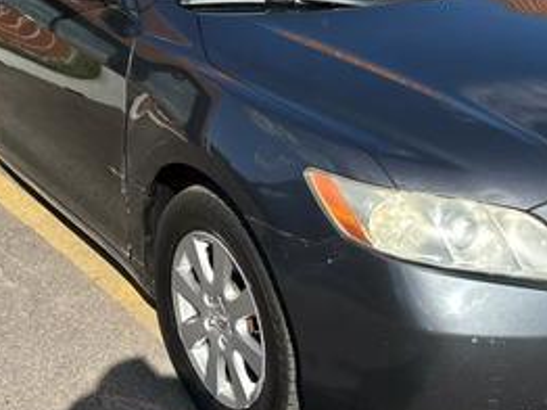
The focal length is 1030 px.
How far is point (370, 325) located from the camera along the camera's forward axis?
2243 millimetres

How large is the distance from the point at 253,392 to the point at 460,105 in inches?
35.7

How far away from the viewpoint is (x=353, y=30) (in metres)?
2.89

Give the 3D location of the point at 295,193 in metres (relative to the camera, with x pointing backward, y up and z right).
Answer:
(-2.37, 0.03, 0.05)

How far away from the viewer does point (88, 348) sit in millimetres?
3450

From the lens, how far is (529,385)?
219 cm

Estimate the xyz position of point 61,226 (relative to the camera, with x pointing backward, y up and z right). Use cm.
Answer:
(-442, -9, -88)

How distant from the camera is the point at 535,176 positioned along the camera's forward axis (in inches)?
87.4

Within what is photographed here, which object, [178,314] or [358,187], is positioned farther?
[178,314]

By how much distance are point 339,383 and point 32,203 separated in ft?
8.67

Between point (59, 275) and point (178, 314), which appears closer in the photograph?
point (178, 314)

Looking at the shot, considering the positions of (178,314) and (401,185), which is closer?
(401,185)

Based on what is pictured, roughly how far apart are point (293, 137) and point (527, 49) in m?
0.82

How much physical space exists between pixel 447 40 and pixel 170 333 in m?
1.17

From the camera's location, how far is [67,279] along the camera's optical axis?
3.96 meters

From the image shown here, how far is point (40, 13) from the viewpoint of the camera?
357cm

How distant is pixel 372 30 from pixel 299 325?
943mm

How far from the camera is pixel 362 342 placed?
227cm

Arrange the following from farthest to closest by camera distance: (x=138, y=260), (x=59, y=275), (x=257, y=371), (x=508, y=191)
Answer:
(x=59, y=275), (x=138, y=260), (x=257, y=371), (x=508, y=191)

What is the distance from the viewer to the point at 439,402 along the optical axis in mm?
2227

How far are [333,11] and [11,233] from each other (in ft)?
6.45

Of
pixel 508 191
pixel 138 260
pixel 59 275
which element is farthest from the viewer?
pixel 59 275

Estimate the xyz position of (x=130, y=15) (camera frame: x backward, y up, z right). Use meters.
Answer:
(-3.08, 0.56, -0.42)
